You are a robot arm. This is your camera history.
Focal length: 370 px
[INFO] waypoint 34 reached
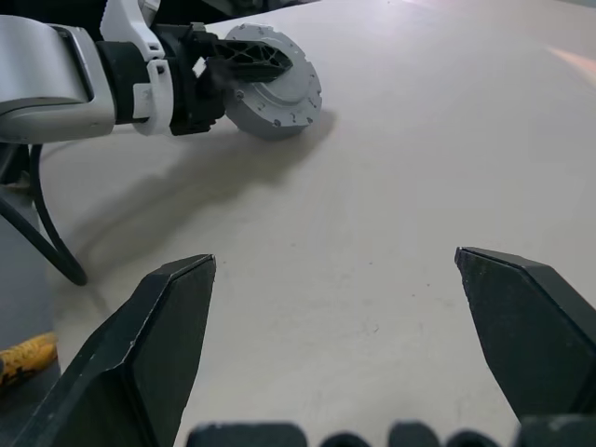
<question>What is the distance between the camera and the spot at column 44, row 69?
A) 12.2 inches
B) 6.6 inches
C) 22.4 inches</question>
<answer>B</answer>
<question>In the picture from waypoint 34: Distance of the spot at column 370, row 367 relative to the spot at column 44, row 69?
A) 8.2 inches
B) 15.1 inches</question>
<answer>A</answer>
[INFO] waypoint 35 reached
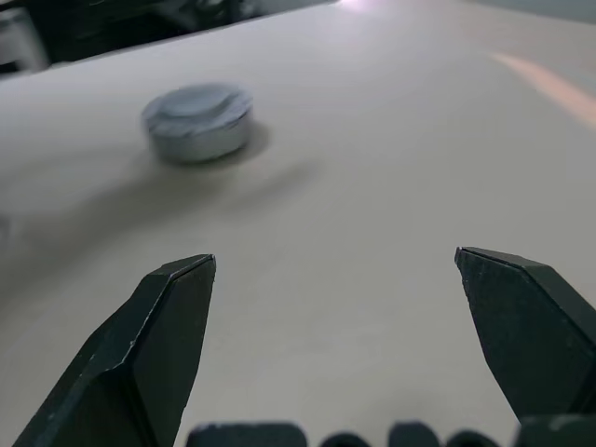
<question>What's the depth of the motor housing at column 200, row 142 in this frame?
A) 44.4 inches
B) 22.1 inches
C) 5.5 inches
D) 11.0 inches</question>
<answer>D</answer>
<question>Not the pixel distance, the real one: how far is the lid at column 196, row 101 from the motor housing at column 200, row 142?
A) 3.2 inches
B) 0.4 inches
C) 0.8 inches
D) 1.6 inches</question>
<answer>D</answer>
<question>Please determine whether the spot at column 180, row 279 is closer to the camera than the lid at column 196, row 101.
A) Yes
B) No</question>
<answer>A</answer>
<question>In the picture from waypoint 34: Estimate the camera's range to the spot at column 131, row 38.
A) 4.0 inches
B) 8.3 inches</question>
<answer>B</answer>
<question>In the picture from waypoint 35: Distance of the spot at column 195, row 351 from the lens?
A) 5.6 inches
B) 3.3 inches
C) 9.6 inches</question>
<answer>B</answer>
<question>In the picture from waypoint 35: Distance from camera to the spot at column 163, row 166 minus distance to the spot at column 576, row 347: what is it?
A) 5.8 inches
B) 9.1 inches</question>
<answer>B</answer>
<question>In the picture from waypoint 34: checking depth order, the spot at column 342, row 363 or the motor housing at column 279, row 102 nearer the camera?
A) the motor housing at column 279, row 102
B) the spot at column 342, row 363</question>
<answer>B</answer>
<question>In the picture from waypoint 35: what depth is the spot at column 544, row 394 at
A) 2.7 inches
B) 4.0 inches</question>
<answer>A</answer>
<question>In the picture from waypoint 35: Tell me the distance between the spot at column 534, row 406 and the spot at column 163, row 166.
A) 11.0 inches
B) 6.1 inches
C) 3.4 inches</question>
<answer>A</answer>
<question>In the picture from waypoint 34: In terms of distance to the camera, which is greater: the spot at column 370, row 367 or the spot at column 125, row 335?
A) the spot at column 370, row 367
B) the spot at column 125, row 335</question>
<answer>A</answer>
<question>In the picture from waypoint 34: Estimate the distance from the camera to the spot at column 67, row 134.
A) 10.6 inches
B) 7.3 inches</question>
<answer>B</answer>
